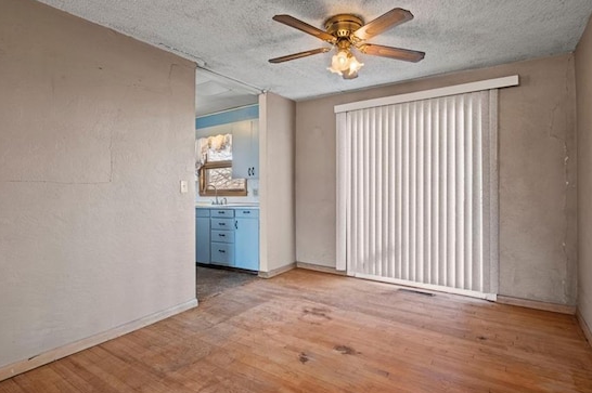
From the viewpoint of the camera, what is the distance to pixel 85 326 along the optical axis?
2.40 m

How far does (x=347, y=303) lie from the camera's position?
3141 mm

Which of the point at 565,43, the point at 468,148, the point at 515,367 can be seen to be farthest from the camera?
the point at 468,148

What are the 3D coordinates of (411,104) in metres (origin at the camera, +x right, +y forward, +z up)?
(1.35, 3.49, 1.07)

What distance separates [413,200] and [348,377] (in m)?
2.17

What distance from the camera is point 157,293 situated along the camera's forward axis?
2.87 meters

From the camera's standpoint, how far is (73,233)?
91.8 inches

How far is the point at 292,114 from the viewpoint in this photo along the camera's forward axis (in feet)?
14.8

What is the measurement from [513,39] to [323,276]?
3.24 m

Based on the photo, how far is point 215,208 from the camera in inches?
181

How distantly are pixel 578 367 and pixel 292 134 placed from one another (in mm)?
3757

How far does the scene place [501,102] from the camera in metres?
3.00

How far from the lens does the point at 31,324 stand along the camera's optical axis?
2161mm

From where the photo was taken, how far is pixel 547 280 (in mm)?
2814

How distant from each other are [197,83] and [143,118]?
4.62 ft

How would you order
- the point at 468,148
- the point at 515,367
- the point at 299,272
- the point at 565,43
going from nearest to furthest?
the point at 515,367 → the point at 565,43 → the point at 468,148 → the point at 299,272

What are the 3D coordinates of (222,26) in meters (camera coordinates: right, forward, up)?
(-0.55, 2.39, 1.31)

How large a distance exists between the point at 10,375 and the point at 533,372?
3243mm

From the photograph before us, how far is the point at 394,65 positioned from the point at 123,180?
2715mm

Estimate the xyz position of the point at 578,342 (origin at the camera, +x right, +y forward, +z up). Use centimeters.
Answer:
(211, 221, -109)

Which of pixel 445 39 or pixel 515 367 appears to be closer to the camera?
pixel 515 367

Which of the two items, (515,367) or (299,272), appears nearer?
(515,367)

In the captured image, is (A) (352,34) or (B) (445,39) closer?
(A) (352,34)
